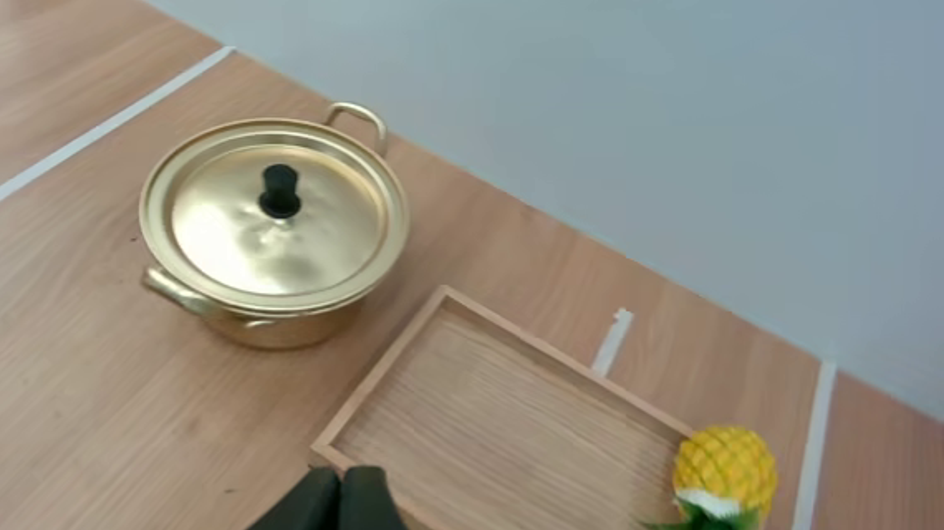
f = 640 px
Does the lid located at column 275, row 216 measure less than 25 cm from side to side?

yes

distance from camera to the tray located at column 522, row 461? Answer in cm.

Its depth is about 41.1 cm.

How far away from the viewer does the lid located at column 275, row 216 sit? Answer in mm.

Close to 405 mm.

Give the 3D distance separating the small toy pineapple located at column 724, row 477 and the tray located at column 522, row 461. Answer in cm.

Around 11.8 cm, point to point.

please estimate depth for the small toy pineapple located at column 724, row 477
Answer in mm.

Roughly 366 mm from the viewpoint.

